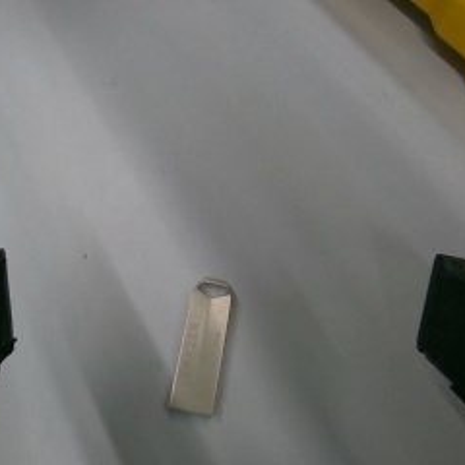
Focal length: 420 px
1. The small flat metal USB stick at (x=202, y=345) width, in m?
It measures about 0.013 m.
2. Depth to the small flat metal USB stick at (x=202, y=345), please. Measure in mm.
Looks like 123 mm.
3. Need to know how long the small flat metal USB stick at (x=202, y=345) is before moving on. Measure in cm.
Somewhere around 3.9 cm.
